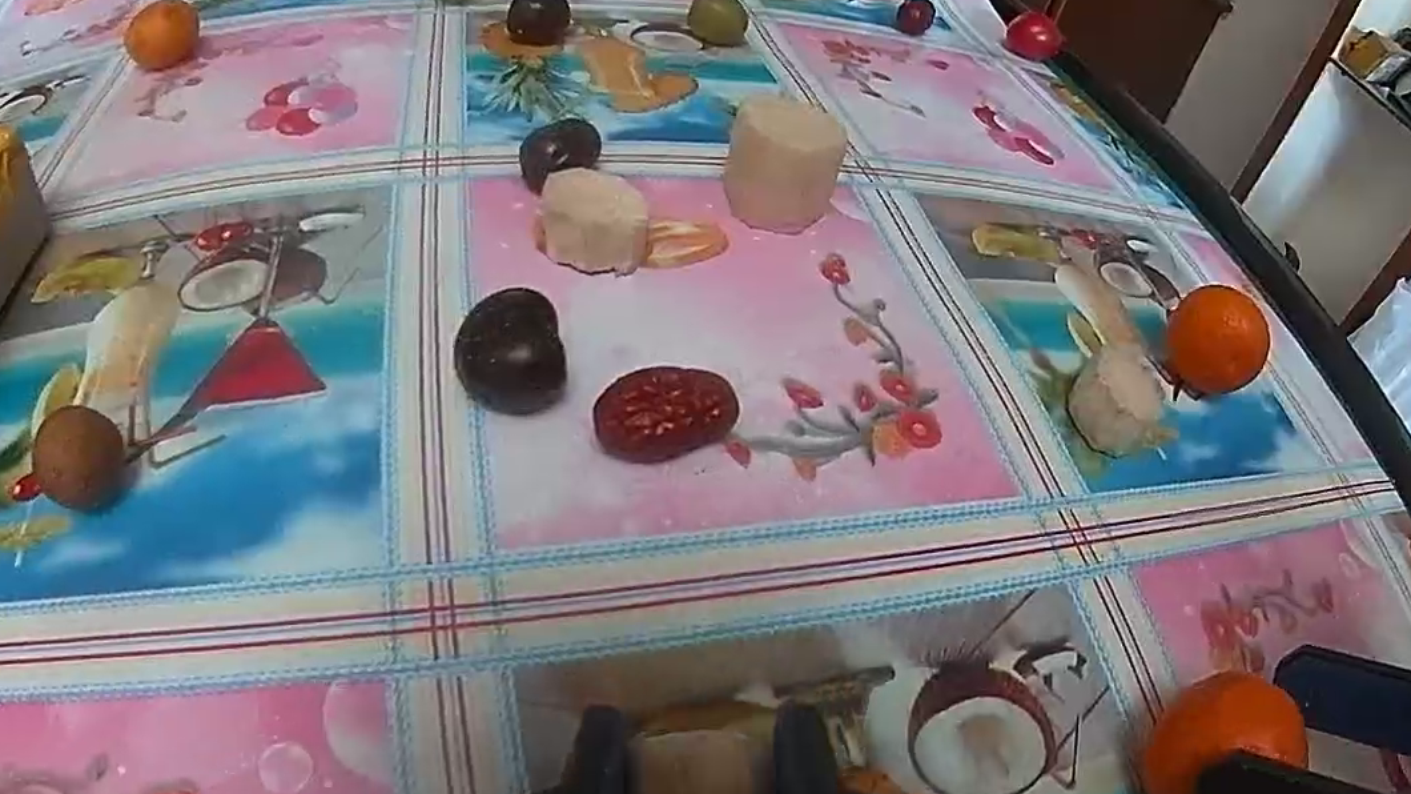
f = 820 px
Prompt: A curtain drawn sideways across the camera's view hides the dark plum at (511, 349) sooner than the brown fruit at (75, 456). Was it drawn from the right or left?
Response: right

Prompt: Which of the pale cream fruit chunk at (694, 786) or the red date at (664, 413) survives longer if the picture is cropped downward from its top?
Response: the pale cream fruit chunk

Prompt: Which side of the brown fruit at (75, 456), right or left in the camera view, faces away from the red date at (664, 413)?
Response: left

